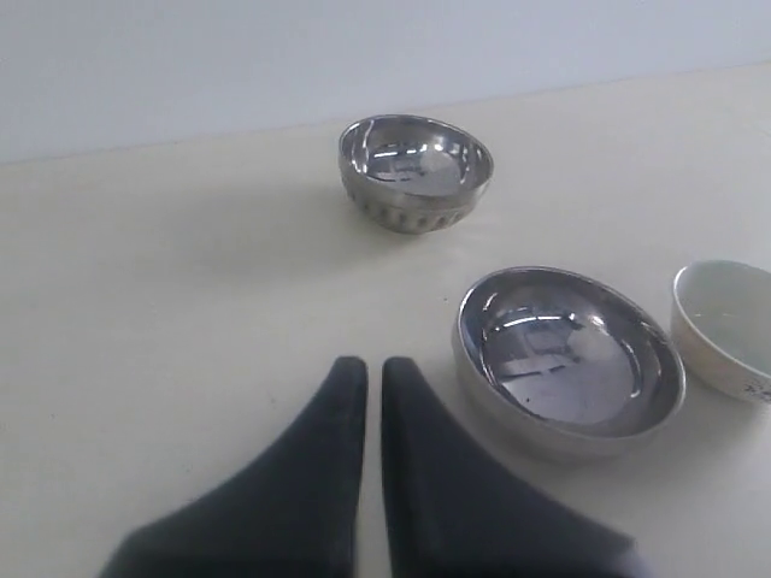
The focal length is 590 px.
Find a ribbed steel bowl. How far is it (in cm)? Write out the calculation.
Location: (415, 171)
Endpoints: (340, 174), (492, 174)
Apparent size = 492 - 340 = 152 px
Physical size ≈ 13.8 cm
Distance from the camera = focal length * physical size / apparent size = 590 * 13.8 / 152 = 53.6 cm
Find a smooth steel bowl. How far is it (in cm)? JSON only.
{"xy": [568, 358], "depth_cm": 42.0}
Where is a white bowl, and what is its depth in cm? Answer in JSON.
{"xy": [728, 326], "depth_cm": 48.6}
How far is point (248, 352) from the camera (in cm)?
42.4
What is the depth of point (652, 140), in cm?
74.3
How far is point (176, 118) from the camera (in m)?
0.60
